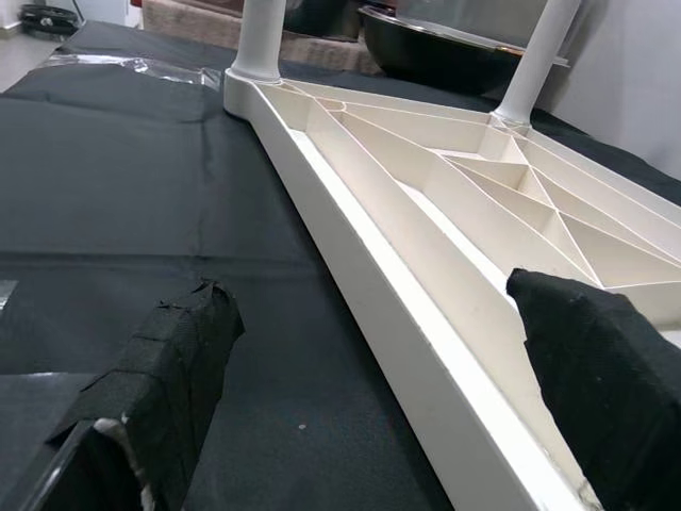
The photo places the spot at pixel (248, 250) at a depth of 22 centimeters.
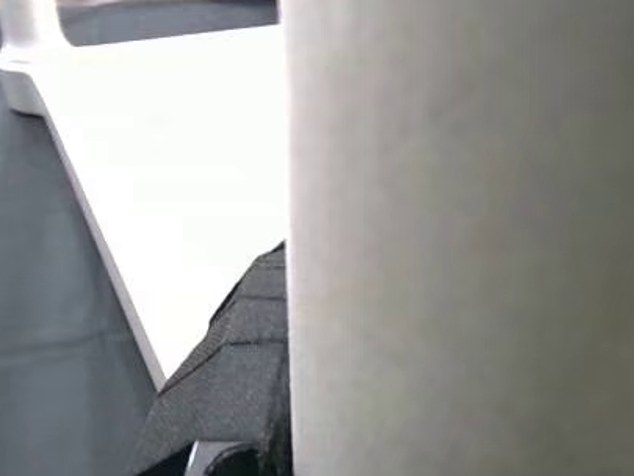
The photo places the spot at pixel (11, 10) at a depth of 45 centimeters.
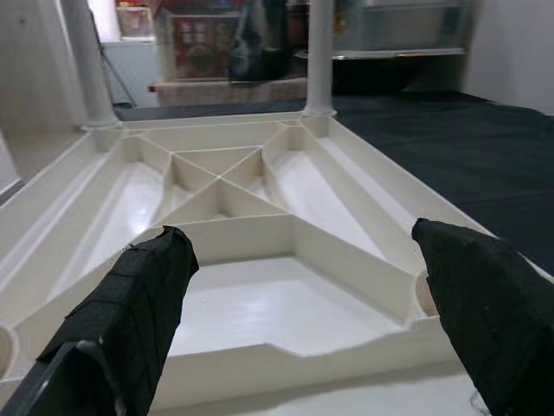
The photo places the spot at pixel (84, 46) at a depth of 43 centimeters.
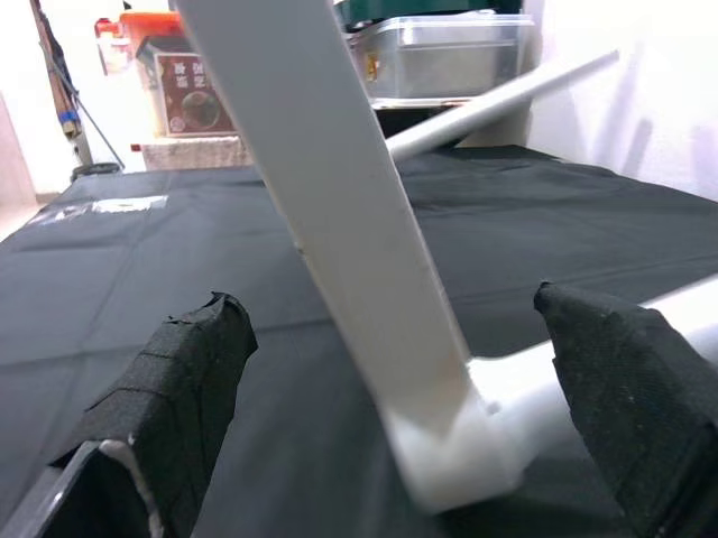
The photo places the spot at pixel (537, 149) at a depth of 87 centimeters.
